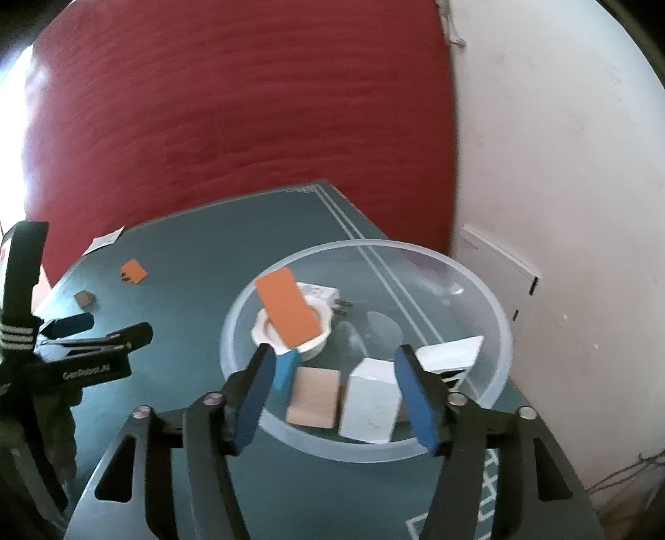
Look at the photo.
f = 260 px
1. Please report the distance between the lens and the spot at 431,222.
around 82.8 cm
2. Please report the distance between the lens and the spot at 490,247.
around 71.1 cm
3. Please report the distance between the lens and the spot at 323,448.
around 10.1 cm
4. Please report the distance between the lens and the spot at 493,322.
around 15.9 cm
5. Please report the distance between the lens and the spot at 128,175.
around 51.5 cm
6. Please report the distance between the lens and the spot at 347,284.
around 24.5 cm
